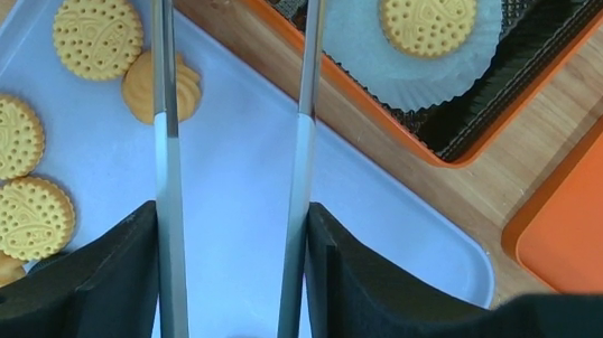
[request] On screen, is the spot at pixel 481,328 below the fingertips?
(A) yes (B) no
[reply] A
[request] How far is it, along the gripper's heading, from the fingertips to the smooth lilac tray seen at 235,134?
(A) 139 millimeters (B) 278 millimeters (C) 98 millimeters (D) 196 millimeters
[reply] C
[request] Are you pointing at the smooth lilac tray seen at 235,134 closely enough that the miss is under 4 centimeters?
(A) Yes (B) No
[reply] B
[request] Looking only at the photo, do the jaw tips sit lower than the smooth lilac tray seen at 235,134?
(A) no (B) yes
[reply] B
